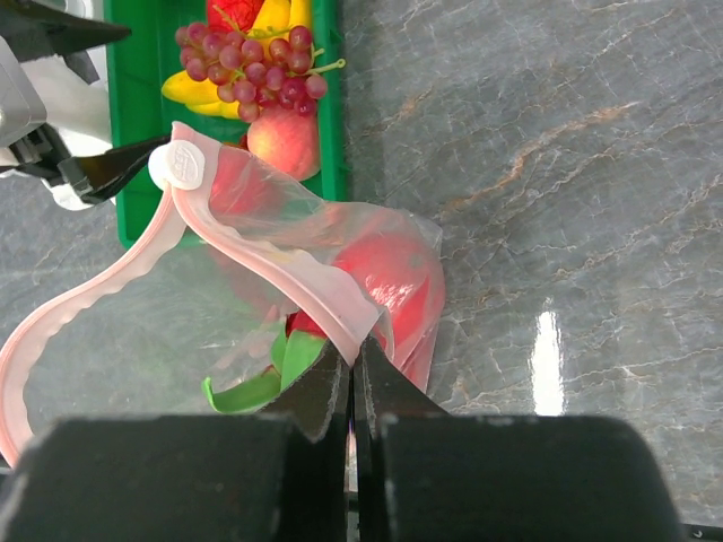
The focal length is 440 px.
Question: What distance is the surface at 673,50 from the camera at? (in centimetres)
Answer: Around 33.5 centimetres.

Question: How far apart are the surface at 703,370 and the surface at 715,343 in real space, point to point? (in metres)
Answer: Estimated: 0.023 metres.

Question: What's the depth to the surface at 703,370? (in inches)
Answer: Somewhere near 13.3 inches.

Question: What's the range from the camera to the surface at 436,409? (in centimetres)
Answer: Close to 7.7 centimetres.

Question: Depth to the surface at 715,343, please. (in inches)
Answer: It's roughly 13.2 inches from the lens.

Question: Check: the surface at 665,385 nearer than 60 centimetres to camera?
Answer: Yes.

